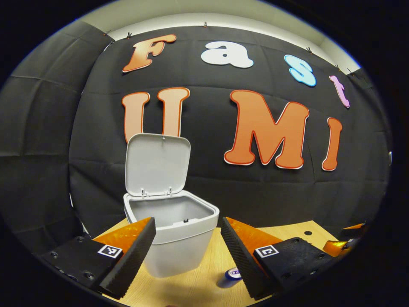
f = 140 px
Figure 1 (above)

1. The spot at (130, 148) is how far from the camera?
326 millimeters
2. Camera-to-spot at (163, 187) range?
423 millimeters
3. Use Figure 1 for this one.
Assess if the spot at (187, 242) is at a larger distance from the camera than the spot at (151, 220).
Yes
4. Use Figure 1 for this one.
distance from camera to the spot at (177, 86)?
496 millimeters
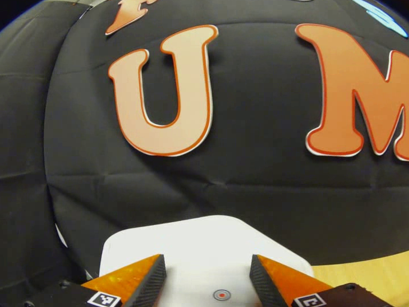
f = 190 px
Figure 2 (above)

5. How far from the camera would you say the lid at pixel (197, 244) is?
201 millimeters
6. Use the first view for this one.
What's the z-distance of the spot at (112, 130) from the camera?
554 millimeters
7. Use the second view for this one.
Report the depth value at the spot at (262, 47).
285 millimeters
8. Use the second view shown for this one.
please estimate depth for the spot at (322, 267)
344 millimeters
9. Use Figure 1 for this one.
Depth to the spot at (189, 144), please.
452 millimeters
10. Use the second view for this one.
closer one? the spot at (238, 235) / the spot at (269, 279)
The spot at (269, 279)
